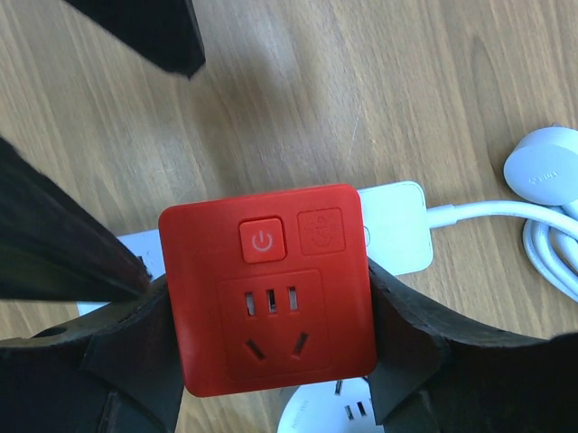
Seen from the camera, which is farther off, the point at [461, 410] or the point at [106, 134]? the point at [106, 134]
What's the camera's distance to the point at [244, 32] (cm)? Round it. 18 centimetres
Looking at this photo, what's the depth of the point at [487, 50] (cm)? Round it. 19 centimetres
Give the depth of the point at [429, 131] relative to the camera. Use cm. Round it. 19 centimetres
